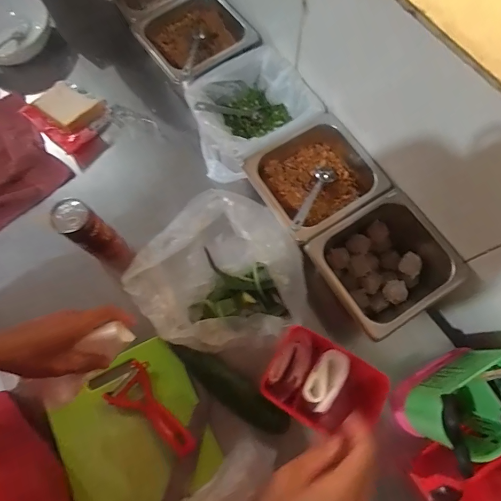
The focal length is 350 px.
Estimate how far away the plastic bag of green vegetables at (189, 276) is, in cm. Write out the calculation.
Endpoints: (156, 332), (288, 231)
Actual span ≈ 24.0 cm
Apparent span = √((288 − 156)² + (332 − 231)²) = 166 px
Distance = focal length × actual span ÷ apparent span = 350 × 24.0 ÷ 166 = 50.6 cm
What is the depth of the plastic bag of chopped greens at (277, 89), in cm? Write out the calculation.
Endpoints: (207, 176), (311, 89)
Actual span ≈ 23.1 cm
Apparent span = √((311 − 207)² + (176 − 89)²) = 136 px
Distance = focal length × actual span ÷ apparent span = 350 × 23.1 ÷ 136 = 59.4 cm
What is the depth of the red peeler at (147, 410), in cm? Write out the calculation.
Endpoints: (120, 382), (197, 444)
Actual span ≈ 14.0 cm
Apparent span = √((197 − 120)² + (444 − 382)²) = 99 px
Distance = focal length × actual span ÷ apparent span = 350 × 14.0 ÷ 99 = 49.5 cm
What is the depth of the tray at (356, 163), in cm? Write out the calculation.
Endpoints: (267, 206), (361, 144)
Actual span ≈ 17.6 cm
Apparent span = √((361 − 267)² + (206 − 144)²) = 113 px
Distance = focal length × actual span ÷ apparent span = 350 × 17.6 ÷ 113 = 54.5 cm
